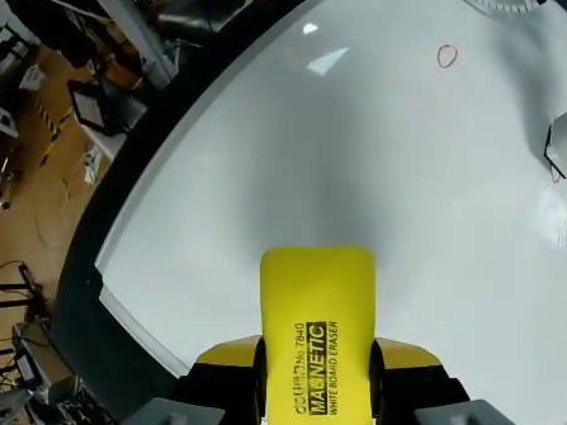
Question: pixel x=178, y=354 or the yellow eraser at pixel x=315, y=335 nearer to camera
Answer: yellow eraser at pixel x=315, y=335

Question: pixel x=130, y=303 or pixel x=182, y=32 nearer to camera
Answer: pixel x=130, y=303

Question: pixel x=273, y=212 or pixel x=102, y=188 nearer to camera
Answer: pixel x=273, y=212

